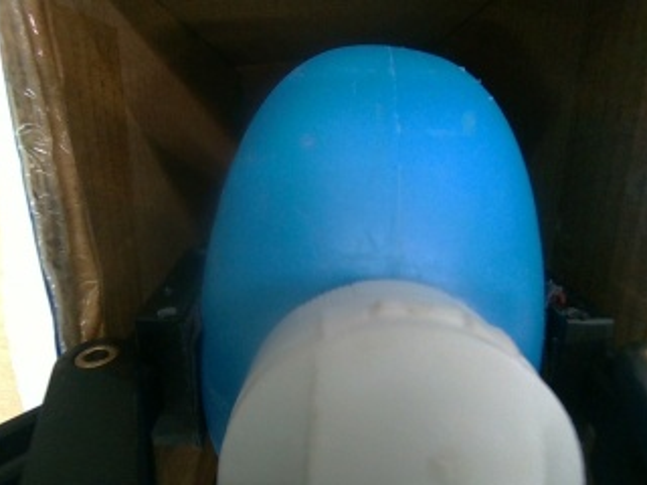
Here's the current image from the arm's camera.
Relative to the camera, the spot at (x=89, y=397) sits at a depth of 5.9 centimeters.
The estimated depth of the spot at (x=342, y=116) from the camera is 7.3 centimeters.
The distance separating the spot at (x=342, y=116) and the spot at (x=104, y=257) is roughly 4.5 centimeters.
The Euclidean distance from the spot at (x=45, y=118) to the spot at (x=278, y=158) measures 3.5 centimeters.
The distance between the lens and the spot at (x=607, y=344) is 7.4 centimeters.
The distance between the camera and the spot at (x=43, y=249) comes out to 6.7 centimeters.
